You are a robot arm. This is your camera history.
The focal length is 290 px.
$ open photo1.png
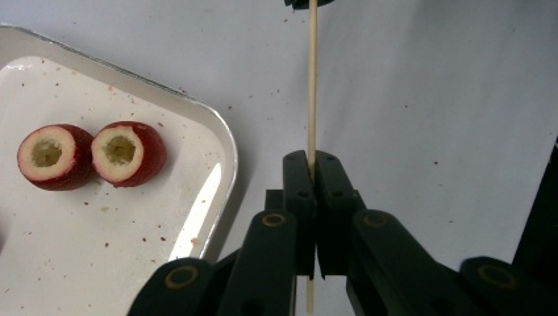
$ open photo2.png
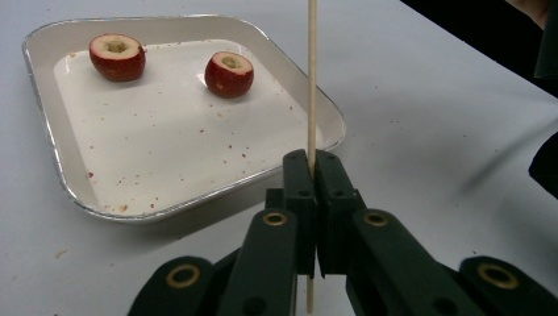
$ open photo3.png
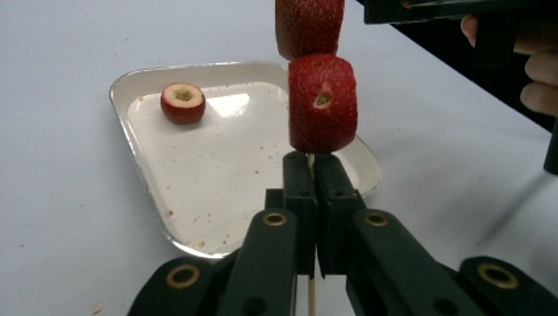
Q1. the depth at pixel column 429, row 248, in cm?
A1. In this image, the depth of pixel column 429, row 248 is roughly 19 centimetres.

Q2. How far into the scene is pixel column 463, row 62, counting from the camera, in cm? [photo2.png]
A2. The distance between the lens and pixel column 463, row 62 is 35 centimetres.

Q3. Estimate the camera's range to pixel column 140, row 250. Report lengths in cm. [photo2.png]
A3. Seen from the camera, pixel column 140, row 250 lies at a depth of 12 centimetres.

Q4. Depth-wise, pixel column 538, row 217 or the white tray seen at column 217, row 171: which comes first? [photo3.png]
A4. Comparing how far pixel column 538, row 217 and the white tray seen at column 217, row 171 are from the camera, the nearer is the white tray seen at column 217, row 171.

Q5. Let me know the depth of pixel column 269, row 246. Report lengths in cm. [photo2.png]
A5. Seen from the camera, pixel column 269, row 246 lies at a depth of 6 centimetres.

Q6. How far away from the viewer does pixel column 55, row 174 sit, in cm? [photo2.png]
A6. The depth of pixel column 55, row 174 is 13 centimetres.

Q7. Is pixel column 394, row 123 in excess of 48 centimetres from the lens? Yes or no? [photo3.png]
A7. No.

